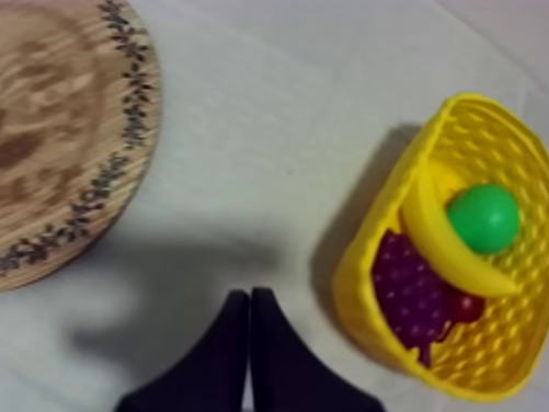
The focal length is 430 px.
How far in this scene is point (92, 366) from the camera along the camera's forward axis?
271 millimetres

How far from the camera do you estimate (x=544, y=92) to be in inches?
18.75

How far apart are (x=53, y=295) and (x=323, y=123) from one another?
261 mm

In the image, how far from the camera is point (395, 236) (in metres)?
0.325

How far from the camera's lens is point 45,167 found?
29.2cm

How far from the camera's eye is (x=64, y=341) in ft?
0.885

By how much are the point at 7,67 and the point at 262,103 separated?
0.744 ft

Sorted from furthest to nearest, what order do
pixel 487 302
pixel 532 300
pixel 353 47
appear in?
pixel 353 47
pixel 487 302
pixel 532 300

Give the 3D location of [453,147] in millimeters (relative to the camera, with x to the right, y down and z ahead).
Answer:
(159, -52, 353)

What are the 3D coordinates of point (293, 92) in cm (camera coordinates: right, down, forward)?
(1.6, -9.9, 36.4)

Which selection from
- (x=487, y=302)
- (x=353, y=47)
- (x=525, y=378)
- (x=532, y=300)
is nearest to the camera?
(x=525, y=378)

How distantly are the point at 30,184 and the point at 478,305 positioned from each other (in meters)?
0.369

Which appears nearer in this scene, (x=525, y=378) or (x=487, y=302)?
(x=525, y=378)

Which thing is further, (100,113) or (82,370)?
(100,113)

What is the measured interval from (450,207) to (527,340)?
0.129 metres

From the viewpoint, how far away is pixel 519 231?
1.127ft

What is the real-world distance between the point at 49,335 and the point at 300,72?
302 mm

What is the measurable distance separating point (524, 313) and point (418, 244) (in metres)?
0.109

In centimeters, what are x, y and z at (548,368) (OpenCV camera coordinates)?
(30.7, 18.1, 38.0)

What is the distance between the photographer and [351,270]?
251 mm

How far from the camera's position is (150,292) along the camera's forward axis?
0.971 ft

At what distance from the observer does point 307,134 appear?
1.175 feet

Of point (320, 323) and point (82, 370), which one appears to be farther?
point (320, 323)
